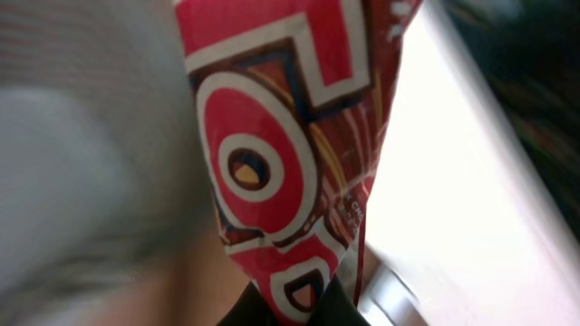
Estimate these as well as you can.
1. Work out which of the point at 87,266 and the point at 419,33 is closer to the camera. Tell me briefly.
Should be the point at 87,266.
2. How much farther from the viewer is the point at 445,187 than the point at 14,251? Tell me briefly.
The point at 445,187 is 21.0 cm farther back.
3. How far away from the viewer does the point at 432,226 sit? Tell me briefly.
Estimated at 61.6 cm.
